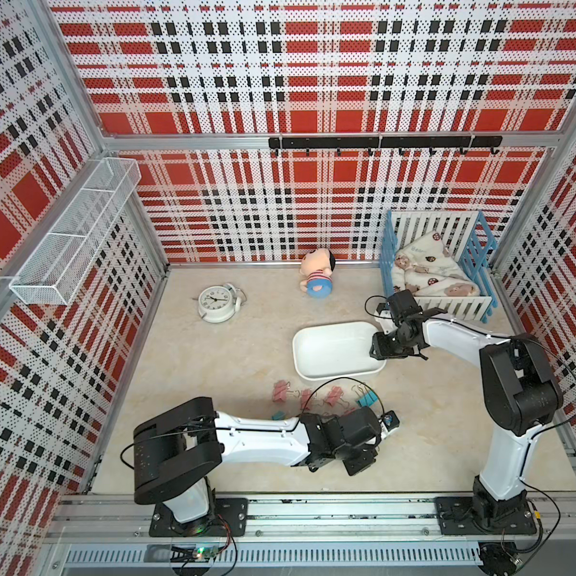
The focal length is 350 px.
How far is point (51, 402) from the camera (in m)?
0.75
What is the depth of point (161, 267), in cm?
123.9
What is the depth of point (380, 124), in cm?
90.1
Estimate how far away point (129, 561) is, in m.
0.70
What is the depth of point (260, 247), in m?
1.26
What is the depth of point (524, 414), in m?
0.51
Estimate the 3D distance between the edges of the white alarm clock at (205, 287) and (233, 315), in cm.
12.6
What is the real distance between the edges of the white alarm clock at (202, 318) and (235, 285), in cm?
14.3
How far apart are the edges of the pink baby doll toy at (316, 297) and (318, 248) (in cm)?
16.5
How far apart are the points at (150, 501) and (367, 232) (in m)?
0.99
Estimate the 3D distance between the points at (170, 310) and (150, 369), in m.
0.21
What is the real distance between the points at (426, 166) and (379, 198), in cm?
16.2
